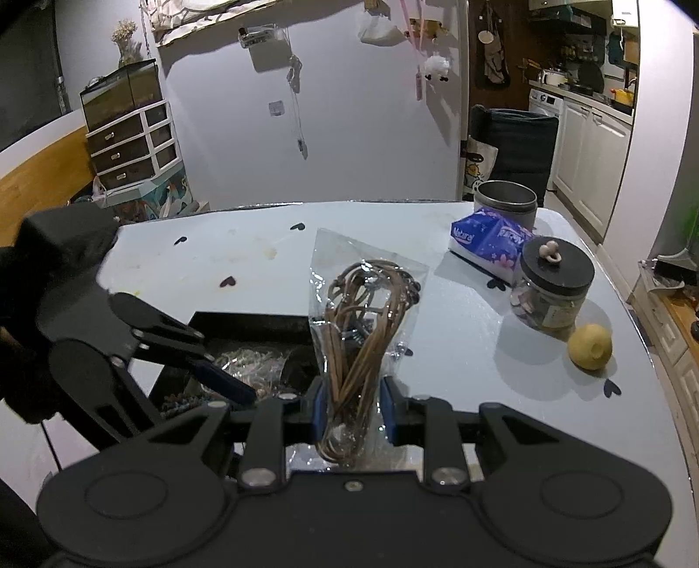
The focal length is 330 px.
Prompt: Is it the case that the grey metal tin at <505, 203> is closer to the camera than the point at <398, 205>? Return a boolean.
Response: True

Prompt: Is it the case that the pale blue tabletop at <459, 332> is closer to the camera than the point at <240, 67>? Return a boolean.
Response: True

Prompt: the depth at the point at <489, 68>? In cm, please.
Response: Roughly 227 centimeters from the viewpoint.

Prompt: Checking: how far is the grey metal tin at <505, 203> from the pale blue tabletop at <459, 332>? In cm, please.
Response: 25 centimeters or so.

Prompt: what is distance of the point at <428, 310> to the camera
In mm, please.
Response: The depth is 401 millimeters.

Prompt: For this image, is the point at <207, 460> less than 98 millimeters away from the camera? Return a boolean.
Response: True

